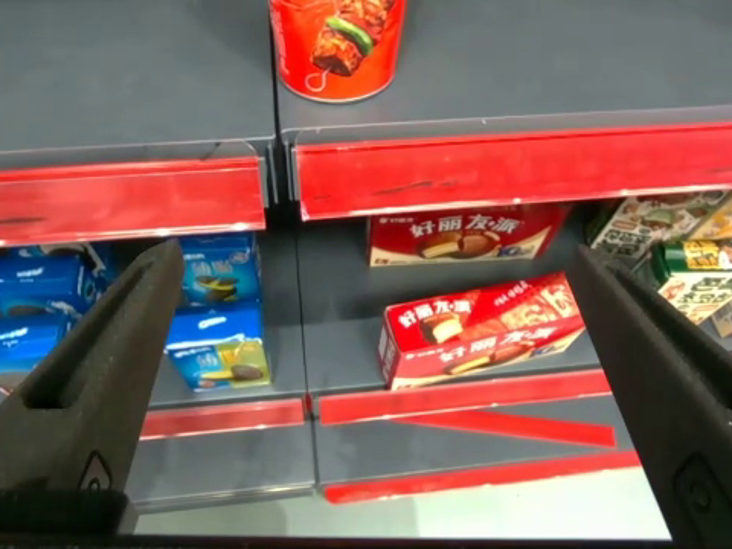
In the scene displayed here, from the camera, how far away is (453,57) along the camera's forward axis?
0.957 ft

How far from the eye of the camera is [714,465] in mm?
76

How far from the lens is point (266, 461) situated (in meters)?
0.891

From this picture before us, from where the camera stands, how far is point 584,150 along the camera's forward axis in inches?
11.03

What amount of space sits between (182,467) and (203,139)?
81.6 cm

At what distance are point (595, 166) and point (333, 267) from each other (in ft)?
1.545

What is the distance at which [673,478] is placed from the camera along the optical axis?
0.086m

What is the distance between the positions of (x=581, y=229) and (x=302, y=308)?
0.421 metres

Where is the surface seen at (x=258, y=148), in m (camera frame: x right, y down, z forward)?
(-0.055, -0.065, 0.254)

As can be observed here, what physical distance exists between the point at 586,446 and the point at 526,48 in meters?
0.839

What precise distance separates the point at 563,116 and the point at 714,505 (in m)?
0.235

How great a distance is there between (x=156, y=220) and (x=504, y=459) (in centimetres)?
83.2

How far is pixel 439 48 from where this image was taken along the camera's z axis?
0.295 metres

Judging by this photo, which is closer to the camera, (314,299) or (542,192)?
(542,192)

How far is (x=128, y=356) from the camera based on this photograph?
0.089 meters

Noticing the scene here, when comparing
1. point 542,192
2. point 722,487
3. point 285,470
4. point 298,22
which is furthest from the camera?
point 285,470

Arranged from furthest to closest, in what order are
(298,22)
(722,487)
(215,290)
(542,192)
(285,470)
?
(285,470) > (215,290) > (542,192) > (298,22) > (722,487)

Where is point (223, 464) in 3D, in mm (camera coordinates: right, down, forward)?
(-261, 347, 897)

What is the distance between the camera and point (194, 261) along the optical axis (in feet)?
1.793

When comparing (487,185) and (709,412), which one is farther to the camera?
(487,185)

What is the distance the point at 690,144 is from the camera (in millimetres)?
289

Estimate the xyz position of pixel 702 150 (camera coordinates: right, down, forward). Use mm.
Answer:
(192, -71, 291)

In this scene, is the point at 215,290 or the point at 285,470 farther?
the point at 285,470
